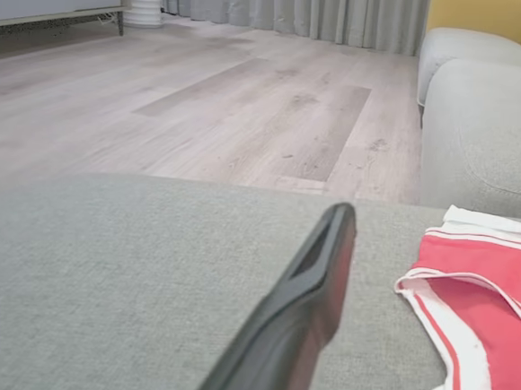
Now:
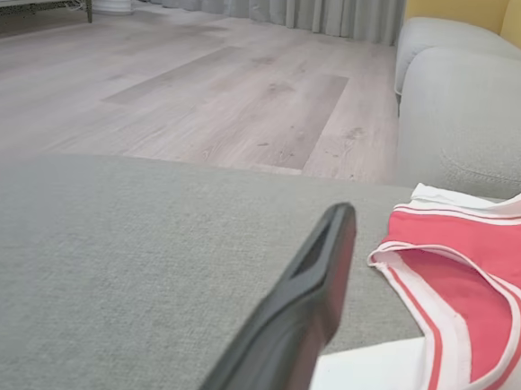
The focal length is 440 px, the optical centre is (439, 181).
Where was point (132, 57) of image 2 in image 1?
[161, 70]
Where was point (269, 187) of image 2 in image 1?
[298, 211]
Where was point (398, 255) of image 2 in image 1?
[426, 282]
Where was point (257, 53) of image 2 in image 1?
[282, 64]
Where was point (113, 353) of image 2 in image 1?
out of view
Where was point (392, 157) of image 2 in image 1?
[415, 169]
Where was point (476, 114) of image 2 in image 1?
[504, 128]
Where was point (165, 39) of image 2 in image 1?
[193, 51]
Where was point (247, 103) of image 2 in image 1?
[272, 115]
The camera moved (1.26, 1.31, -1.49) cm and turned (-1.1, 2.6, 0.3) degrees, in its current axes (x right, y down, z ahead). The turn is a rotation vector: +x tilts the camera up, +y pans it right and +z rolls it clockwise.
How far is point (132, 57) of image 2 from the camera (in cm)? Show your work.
Same point in image 1: (161, 70)
Lens distortion: too large to triangulate
Estimated depth: about 190.3 cm
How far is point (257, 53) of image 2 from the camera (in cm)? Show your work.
Same point in image 1: (282, 64)
Lens distortion: small
Corrected for the turn = (282, 64) rotated by (1.1, -2.6, -0.3) degrees = (258, 54)
Shift in x = 258 - 257 = 1 px, too small to triangulate
Estimated depth: about 243.2 cm
